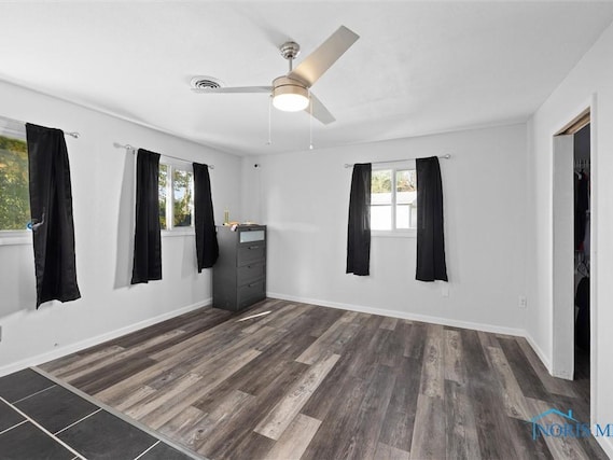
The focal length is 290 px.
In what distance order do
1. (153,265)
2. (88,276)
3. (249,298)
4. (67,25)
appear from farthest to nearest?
(249,298), (153,265), (88,276), (67,25)

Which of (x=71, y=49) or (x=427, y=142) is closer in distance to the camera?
(x=71, y=49)

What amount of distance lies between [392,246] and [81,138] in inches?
146

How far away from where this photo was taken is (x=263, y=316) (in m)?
3.90

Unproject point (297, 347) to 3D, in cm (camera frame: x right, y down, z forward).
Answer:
(-9, 119, 297)

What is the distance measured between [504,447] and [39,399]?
3.03m

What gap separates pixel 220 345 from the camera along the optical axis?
2.98m

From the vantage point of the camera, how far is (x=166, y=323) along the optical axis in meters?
3.56

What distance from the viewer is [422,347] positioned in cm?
300

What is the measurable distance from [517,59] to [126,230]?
3818mm

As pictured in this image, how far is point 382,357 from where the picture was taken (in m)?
2.78

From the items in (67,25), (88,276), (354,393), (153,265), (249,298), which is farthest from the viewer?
(249,298)

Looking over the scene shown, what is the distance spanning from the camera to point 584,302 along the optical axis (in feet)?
9.34

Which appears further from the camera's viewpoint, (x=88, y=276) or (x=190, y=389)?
(x=88, y=276)

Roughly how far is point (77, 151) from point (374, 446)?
3442mm

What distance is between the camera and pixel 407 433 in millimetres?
1780

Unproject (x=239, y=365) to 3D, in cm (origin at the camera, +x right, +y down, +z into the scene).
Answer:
(-59, 120, 257)

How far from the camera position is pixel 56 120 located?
263 centimetres

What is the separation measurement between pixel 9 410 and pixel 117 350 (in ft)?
2.99

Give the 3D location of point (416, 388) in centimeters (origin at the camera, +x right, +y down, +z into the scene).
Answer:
(84, 121, 226)

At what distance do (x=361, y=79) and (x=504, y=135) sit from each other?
210cm

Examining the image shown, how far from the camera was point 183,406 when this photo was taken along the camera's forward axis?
6.54 ft

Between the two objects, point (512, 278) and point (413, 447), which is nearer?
point (413, 447)
